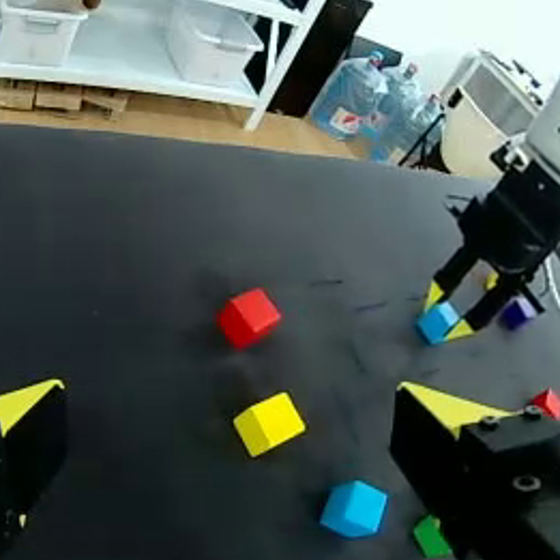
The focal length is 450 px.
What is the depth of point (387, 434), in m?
0.33
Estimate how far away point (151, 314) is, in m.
0.32
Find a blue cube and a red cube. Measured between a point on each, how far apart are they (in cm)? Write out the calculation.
Blue cube: at (352, 513), depth ≈ 24.0 cm
Red cube: at (247, 316), depth ≈ 31.7 cm
Difference across the image ≈ 13.8 cm
Depth difference = 31.7 − 24.0 = 7.7 cm
Straight-line distance = √(difference across the image² + depth difference²) = √(13.8² + 7.7²) = 15.8 cm
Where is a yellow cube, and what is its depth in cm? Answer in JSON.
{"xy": [267, 423], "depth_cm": 26.6}
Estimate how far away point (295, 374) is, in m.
0.34
